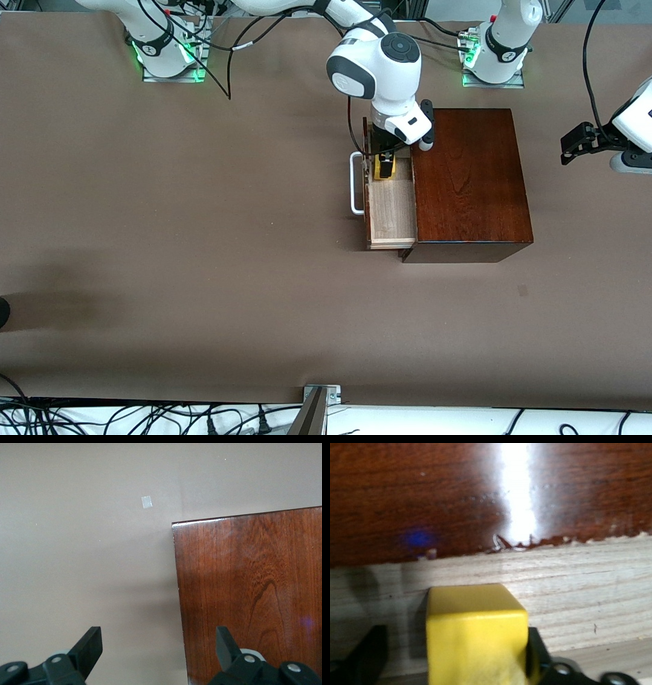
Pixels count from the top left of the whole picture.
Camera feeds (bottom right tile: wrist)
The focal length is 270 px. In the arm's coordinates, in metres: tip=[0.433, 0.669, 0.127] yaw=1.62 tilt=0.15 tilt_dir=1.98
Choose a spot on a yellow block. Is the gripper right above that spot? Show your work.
Yellow block: pixel (474, 645)
Where the gripper would land: (458, 636)
Error right in the image ≈ 0.005 m
Error up in the image ≈ 0.011 m (as if seen from straight overhead; perspective puts the point's pixel below the landing spot)
Image right, in the arm's axes = (cos(yaw), sin(yaw)) = (cos(1.62), sin(1.62)) = (-0.049, 0.999)
Image up, in the arm's axes = (-sin(yaw), cos(yaw)) = (-0.999, -0.049)
Move = error right × image right + error up × image up = 0.005 × (-0.049, 0.999) + 0.011 × (-0.999, -0.049) = (-0.011, 0.004) m
New position = tip + move = (0.433, 0.669) + (-0.011, 0.004) = (0.422, 0.673) m
Distance to move = √((-0.011)² + 0.004²) = 0.012 m
Lined up (within 0.02 m)? 0.012 < 0.02, so yes
